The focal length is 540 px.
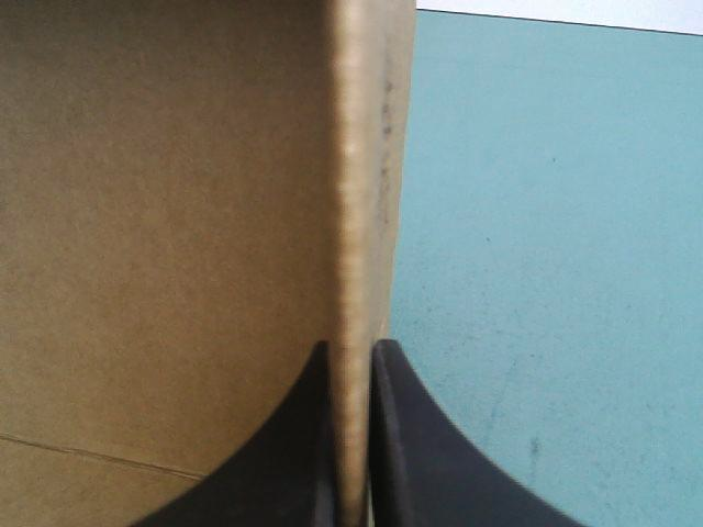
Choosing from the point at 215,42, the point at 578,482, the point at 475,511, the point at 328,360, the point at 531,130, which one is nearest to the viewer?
the point at 475,511

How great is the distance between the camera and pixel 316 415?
0.09 m

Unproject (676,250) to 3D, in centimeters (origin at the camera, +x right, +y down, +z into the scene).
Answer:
(24.0, 0.9, 40.3)

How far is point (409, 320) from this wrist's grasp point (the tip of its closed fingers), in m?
0.28

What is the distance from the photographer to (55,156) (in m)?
0.17

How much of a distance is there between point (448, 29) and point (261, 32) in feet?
1.26

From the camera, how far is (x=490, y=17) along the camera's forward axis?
0.49m

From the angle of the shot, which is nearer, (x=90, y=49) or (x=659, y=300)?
(x=90, y=49)

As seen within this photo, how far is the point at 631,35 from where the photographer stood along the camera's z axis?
18.82 inches

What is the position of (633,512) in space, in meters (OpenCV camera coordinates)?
(0.177, 0.172, 0.343)

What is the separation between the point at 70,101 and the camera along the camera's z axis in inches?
6.26

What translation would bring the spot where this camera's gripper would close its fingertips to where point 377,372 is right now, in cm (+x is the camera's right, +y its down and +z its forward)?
(0.4, -0.7, -2.0)

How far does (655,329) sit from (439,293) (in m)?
0.15

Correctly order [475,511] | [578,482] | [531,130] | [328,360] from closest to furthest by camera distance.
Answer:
[475,511] < [328,360] < [578,482] < [531,130]

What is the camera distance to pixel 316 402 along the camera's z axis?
9.1cm

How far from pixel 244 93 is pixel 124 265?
0.224ft

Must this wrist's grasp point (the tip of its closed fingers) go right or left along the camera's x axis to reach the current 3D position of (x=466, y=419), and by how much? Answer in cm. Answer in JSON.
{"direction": "right", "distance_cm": 7.7}

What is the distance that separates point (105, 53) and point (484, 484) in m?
0.15

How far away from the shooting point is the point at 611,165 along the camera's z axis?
17.01 inches

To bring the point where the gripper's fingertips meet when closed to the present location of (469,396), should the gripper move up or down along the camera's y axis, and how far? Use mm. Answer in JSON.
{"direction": "down", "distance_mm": 76}

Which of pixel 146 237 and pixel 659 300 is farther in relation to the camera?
pixel 659 300

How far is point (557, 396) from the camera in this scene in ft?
1.21

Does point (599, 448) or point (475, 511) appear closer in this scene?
point (475, 511)

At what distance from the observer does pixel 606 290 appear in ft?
1.30

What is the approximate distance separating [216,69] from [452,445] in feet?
0.38

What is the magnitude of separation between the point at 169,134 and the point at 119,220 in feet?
0.11

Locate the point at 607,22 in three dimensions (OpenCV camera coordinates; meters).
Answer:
(0.228, -0.191, 0.485)
